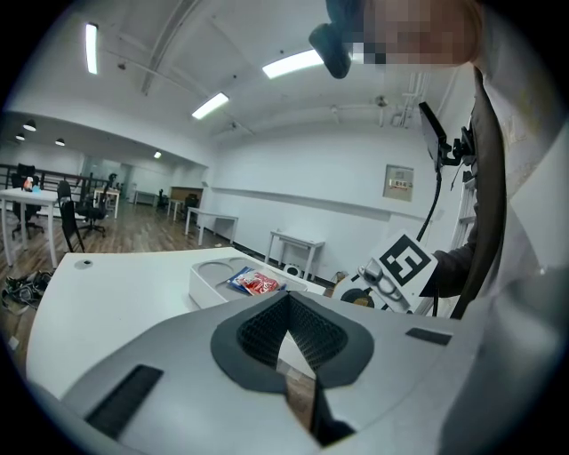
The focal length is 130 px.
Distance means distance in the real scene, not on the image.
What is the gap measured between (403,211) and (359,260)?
3.375ft

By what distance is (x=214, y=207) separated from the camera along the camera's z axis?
3.824m

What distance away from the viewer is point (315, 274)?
7.588 feet

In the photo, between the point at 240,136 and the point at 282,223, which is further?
the point at 240,136

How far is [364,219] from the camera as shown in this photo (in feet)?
6.508

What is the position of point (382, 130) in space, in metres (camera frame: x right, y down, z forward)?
(1.684, -1.658, 1.756)

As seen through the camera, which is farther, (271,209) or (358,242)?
(271,209)

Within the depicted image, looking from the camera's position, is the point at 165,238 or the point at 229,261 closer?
the point at 229,261

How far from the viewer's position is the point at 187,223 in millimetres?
2966

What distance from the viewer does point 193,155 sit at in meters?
3.232

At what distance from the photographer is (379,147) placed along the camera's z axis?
180.5 cm

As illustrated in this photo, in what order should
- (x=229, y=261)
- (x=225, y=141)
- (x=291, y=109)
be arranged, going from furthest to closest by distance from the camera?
(x=225, y=141)
(x=291, y=109)
(x=229, y=261)

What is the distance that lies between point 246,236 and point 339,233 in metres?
2.067

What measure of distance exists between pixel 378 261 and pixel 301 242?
1.725 m

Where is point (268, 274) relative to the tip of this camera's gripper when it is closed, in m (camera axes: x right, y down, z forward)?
(-0.053, 0.076, 0.232)

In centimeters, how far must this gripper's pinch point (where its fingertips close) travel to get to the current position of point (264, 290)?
18.7

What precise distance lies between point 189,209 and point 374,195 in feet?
12.761

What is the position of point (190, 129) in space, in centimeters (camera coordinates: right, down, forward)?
(-271.3, -273.9, 288.3)

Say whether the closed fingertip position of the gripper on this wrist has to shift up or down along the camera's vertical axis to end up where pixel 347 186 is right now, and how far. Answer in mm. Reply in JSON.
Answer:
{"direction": "up", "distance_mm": 695}

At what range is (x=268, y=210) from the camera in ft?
9.420

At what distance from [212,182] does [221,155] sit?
0.925 metres

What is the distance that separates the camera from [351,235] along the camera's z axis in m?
2.074

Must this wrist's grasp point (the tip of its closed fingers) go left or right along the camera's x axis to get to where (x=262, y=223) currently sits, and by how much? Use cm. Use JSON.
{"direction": "left", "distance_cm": 51.5}

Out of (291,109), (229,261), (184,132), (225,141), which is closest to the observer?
(229,261)

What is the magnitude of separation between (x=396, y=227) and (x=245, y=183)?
3174 millimetres

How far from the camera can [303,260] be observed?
241.3 cm

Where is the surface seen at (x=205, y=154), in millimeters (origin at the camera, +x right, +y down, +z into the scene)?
(-2475, -2199, 3532)
